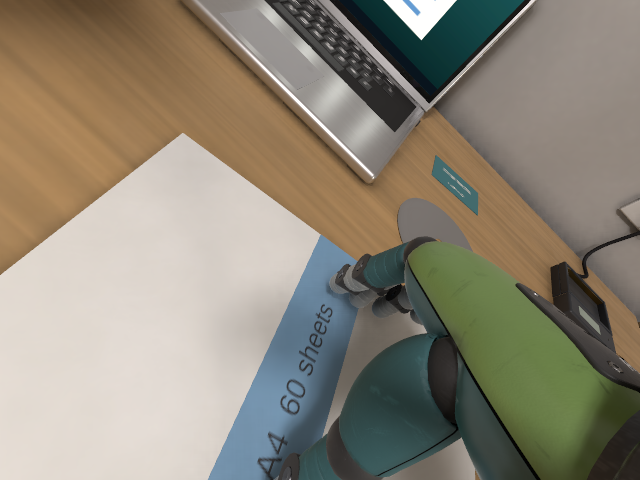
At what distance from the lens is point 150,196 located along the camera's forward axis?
204 mm

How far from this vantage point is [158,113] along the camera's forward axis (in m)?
0.246

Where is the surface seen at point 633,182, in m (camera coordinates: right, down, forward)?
(0.483, -0.089, 0.527)

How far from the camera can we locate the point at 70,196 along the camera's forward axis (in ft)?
0.608

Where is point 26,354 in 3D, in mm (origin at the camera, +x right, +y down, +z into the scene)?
(-120, 47, 140)

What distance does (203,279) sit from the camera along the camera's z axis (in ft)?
0.647

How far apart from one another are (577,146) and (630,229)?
0.567ft

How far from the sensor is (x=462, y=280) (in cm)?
10.3

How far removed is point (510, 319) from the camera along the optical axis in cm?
8.4

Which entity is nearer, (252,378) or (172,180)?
(252,378)

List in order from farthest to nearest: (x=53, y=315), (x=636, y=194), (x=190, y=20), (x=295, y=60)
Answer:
(x=636, y=194), (x=295, y=60), (x=190, y=20), (x=53, y=315)

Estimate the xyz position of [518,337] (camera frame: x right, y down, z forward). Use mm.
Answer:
(46, 23, 79)

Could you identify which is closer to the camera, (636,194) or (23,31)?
(23,31)

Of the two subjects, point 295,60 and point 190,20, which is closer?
point 190,20

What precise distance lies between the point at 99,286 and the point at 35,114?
0.114 meters

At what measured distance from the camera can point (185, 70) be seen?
283 millimetres

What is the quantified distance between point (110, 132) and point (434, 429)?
238 millimetres

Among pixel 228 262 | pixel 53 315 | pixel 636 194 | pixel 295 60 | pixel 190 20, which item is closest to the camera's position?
pixel 53 315

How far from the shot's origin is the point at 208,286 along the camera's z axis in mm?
197

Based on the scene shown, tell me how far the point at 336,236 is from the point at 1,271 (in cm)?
20.6

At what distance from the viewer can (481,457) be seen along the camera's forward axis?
7.2cm

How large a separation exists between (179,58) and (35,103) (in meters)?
0.122

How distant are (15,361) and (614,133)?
27.44 inches
